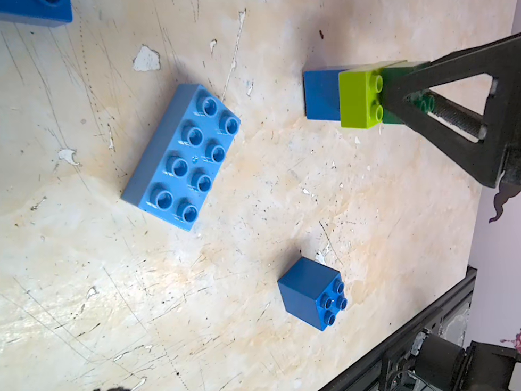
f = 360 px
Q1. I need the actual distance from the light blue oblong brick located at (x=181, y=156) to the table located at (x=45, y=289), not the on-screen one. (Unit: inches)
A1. 3.2 in

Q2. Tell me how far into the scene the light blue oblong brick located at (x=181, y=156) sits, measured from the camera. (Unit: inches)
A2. 6.8 in

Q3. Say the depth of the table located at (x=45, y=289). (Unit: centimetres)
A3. 15.7 cm

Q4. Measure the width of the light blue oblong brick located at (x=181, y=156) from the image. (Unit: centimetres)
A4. 3.6 cm

